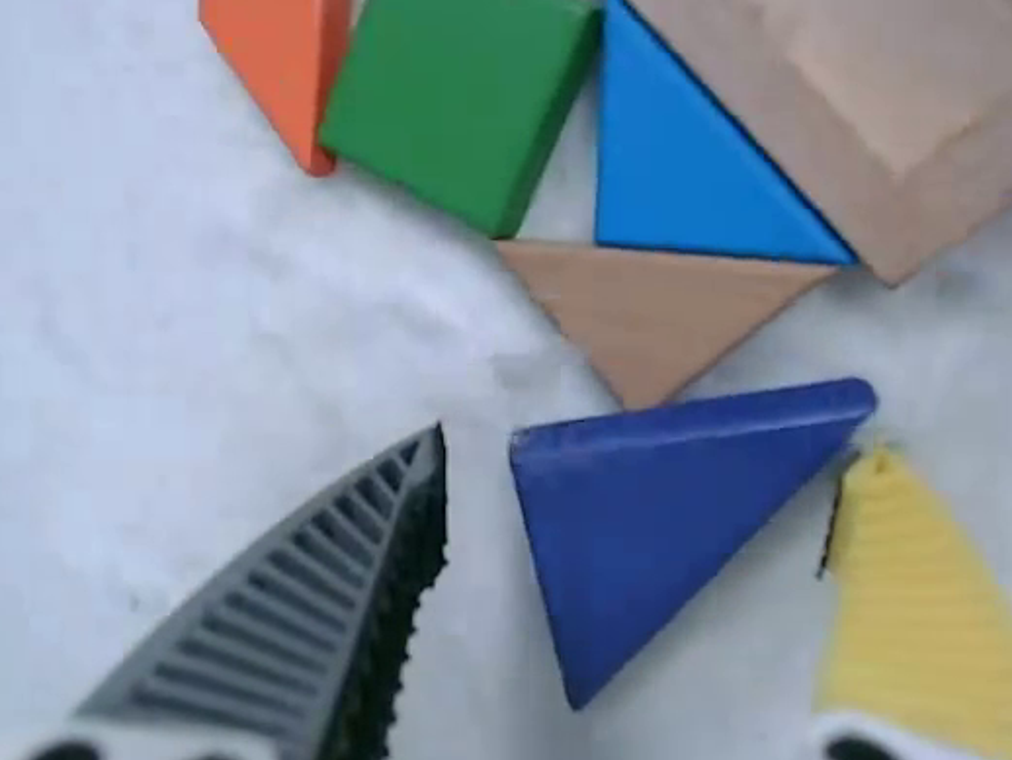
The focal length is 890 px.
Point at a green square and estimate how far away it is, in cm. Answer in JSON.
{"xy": [462, 77], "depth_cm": 12.5}
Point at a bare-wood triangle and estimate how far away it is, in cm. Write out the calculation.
Location: (655, 313)
Opposite edges: (653, 403), (667, 252)
Size in the image = sqrt((667 - 653)^2 + (403 - 252)^2) = 152 px
Physical size ≈ 2.1 cm
Distance from the camera = focal length * physical size / size in the image = 890 * 2.1 / 152 = 12.3 cm
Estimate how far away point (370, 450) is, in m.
0.149
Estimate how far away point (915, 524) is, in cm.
10.5
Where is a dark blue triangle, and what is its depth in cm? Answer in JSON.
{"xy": [655, 518], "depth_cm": 11.6}
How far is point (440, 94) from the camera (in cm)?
12.6
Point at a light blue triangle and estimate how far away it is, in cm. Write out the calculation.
Location: (694, 157)
Opposite edges: (603, 245), (737, 123)
Size in the image = sqrt((737 - 603)^2 + (245 - 123)^2) = 181 px
Physical size ≈ 2.3 cm
Distance from the camera = focal length * physical size / size in the image = 890 * 2.3 / 181 = 11.3 cm
